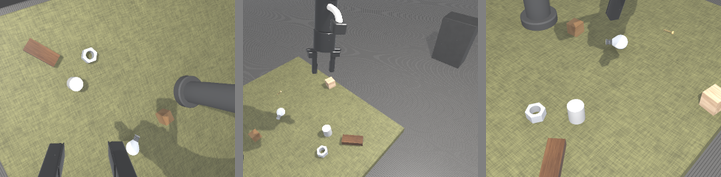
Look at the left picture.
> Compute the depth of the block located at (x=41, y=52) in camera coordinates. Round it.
approximately 33 cm
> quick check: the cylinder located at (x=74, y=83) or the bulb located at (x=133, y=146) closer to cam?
the cylinder
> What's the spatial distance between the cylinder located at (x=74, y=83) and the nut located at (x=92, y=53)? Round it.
approximately 9 cm
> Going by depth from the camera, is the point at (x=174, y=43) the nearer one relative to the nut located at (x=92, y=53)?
no
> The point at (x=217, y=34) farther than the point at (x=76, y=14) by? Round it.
approximately 21 cm
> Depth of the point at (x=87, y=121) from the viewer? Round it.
approximately 41 cm
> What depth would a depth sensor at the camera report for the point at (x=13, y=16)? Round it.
approximately 31 cm
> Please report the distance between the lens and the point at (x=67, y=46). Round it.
approximately 37 cm
